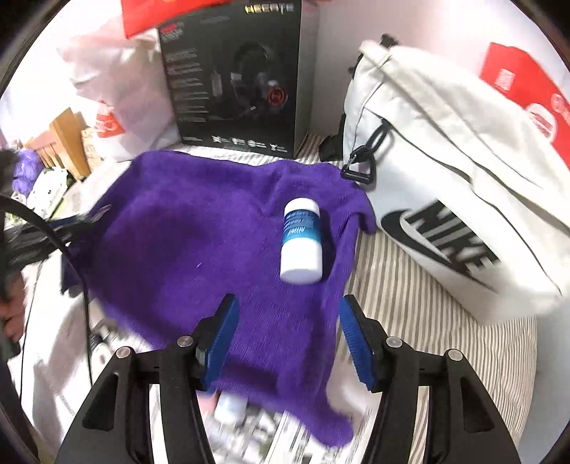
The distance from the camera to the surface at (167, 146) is 13.2in.
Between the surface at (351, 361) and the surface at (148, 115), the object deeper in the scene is the surface at (148, 115).
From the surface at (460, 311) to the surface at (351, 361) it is 5.7in.
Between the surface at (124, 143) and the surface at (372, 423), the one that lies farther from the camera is the surface at (124, 143).
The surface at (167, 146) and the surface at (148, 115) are 3.2in apart.
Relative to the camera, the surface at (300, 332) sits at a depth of 6.9in.
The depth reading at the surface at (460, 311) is 7.4in.
